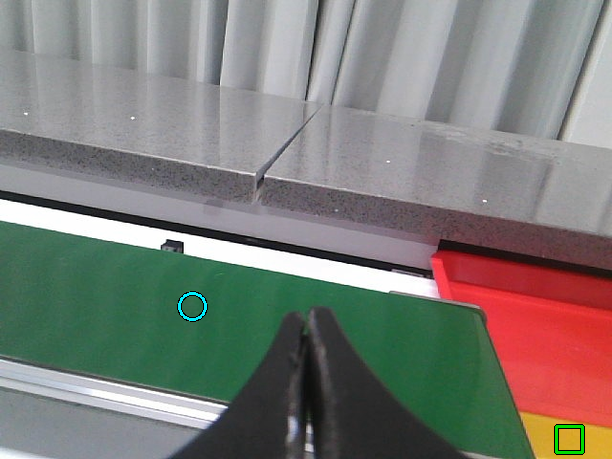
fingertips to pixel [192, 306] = 23.2 centimeters
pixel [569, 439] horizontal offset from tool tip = 18.4 centimeters to the right
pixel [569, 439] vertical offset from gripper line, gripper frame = 19.3 centimeters down
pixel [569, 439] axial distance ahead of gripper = 16.3 centimeters
